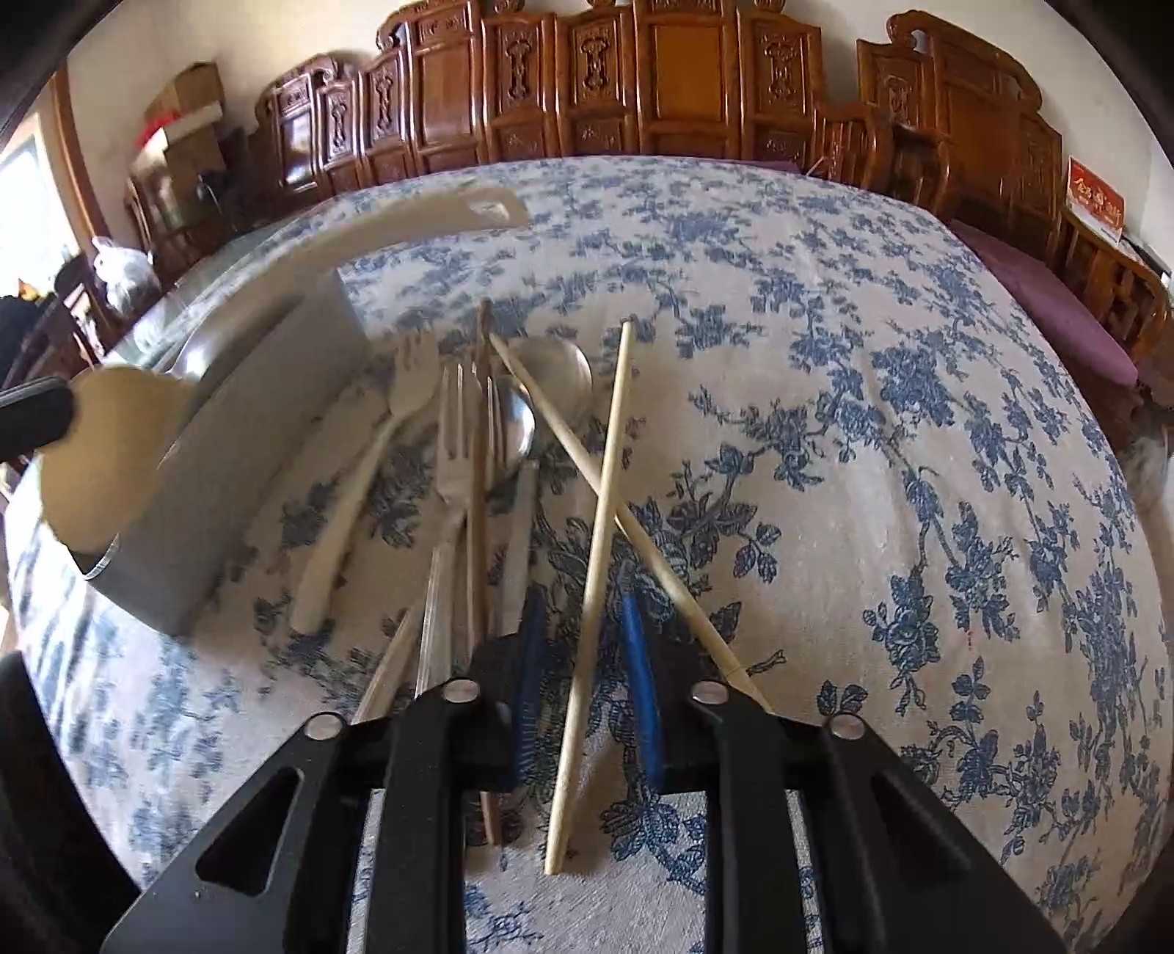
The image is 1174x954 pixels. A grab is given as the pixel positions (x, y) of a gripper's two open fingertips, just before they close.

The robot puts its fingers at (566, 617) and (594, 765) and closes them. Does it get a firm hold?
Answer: No

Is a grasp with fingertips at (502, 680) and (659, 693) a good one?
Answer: Yes

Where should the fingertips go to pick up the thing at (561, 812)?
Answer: [[530, 708], [621, 732]]

